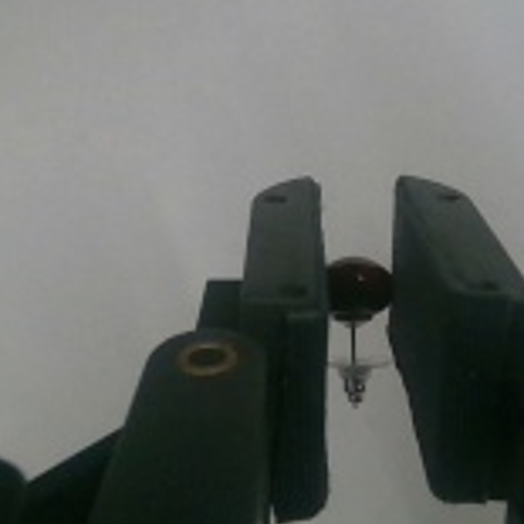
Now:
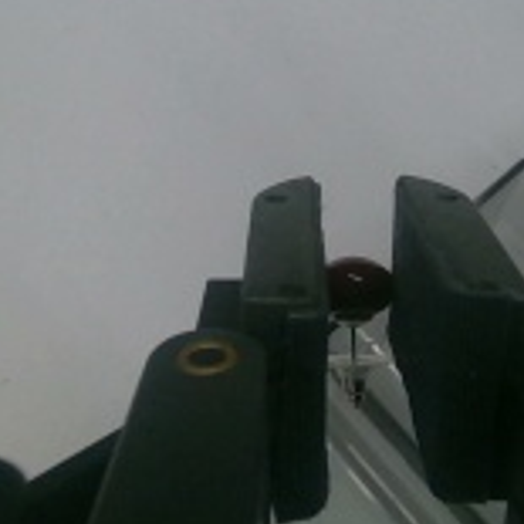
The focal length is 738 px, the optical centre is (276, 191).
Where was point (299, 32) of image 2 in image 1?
out of view
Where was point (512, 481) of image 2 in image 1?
on the gripper
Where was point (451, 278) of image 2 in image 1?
on the gripper
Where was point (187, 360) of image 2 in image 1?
on the gripper
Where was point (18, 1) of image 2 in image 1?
out of view
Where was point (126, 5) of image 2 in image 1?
out of view
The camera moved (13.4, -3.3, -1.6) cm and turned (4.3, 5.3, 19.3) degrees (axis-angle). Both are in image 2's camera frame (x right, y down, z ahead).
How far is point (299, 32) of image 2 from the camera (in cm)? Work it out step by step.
Match in image 1: out of view, so can't triangulate
Depth by eye ~ 24.2 cm
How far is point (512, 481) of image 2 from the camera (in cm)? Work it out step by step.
Match in image 1: it moves with the camera, so can't triangulate
Depth by eye ~ 7.3 cm
